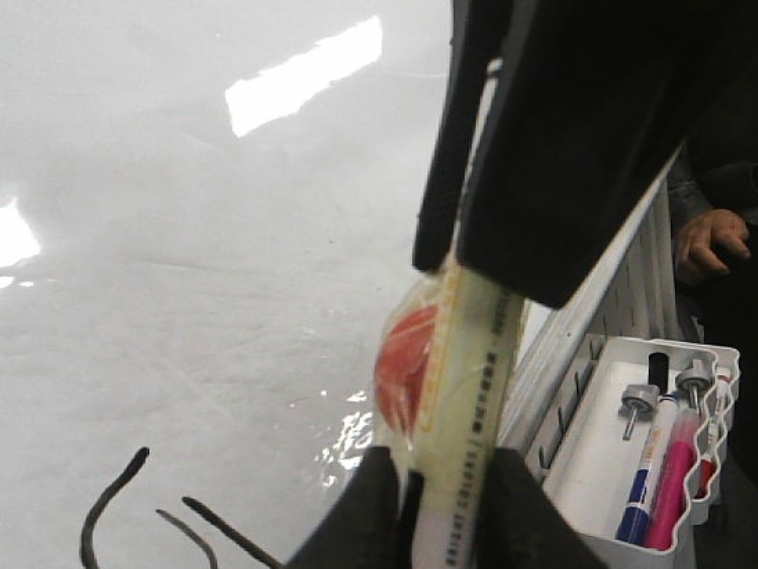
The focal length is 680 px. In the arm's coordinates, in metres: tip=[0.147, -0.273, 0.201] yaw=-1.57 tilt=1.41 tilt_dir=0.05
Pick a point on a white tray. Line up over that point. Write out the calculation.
White tray: at (609, 547)
Where the gripper would land: (440, 498)
Error right in the image: about 0.037 m
Error up in the image: about 0.191 m (measured parallel to the ground, though from here the point appears below the landing spot)
Image right, in the arm's axes = (cos(yaw), sin(yaw)) = (cos(-1.57), sin(-1.57)) = (0.001, -1.000)
Image up, in the arm's axes = (-sin(yaw), cos(yaw)) = (1.000, 0.001)
Move = error right * image right + error up * image up = 0.037 * (0.001, -1.000) + 0.191 * (1.000, 0.001) = (0.191, -0.037) m
New position = tip + move = (0.147, -0.273) + (0.191, -0.037) = (0.338, -0.310) m
Length of the move = sqrt(0.191^2 + (-0.037)^2) = 0.195 m
Already lined up (within 0.02 m)? 0.195 >= 0.02, so no
